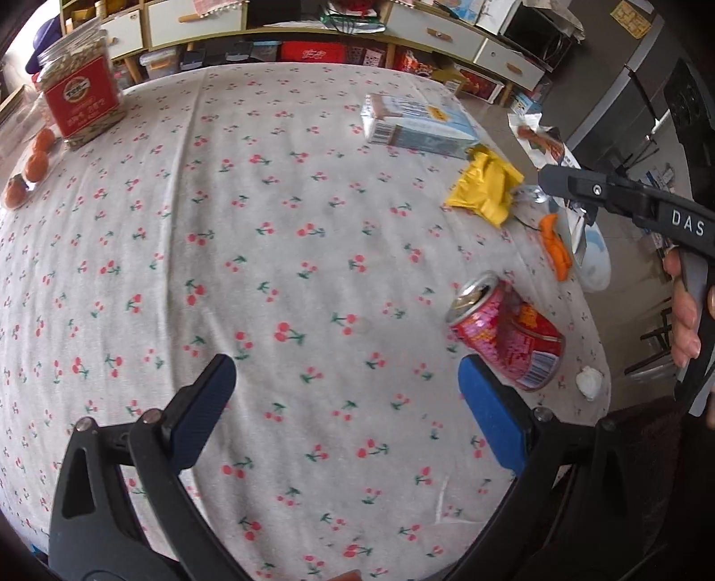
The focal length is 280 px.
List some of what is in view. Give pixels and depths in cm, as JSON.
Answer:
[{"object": "crushed red can", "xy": [510, 335], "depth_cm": 15.6}]

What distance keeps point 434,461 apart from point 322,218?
18.7 centimetres

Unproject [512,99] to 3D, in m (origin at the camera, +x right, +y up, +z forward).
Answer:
(1.035, 1.125, 1.193)

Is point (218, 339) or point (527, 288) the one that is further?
point (527, 288)

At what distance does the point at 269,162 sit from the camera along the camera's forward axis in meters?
0.213

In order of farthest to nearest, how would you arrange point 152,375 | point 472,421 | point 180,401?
point 472,421, point 152,375, point 180,401

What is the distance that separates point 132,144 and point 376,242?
263 mm

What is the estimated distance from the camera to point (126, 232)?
156 millimetres

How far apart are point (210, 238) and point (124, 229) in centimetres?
7.7

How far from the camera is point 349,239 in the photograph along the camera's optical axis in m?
0.197

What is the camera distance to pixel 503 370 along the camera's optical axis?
0.476 ft

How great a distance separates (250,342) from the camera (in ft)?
0.501

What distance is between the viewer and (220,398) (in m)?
0.089

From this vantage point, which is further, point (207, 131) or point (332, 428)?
point (207, 131)

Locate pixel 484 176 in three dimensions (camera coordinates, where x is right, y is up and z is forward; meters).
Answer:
(0.143, 0.108, 0.243)

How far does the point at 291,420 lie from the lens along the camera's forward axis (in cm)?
13.9

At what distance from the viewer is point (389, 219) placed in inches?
8.34

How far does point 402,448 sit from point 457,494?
0.059 m
